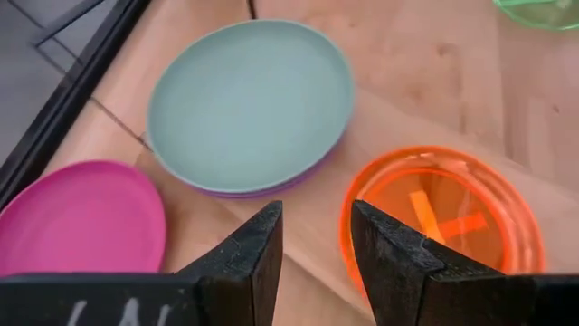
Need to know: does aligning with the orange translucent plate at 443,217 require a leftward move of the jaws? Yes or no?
no
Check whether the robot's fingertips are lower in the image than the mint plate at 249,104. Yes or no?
yes
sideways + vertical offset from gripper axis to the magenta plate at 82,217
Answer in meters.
left: 0.243 meters, down: 0.109 meters
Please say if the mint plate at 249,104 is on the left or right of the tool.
left
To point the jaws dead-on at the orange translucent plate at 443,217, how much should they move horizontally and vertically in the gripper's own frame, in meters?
right: 0.121 meters, down: 0.073 meters
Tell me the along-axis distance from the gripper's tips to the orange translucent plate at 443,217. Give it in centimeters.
12.6 centimeters
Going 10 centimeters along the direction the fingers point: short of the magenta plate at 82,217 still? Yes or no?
yes
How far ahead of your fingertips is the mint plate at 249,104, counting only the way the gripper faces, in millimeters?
210 millimeters
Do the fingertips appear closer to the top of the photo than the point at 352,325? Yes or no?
yes
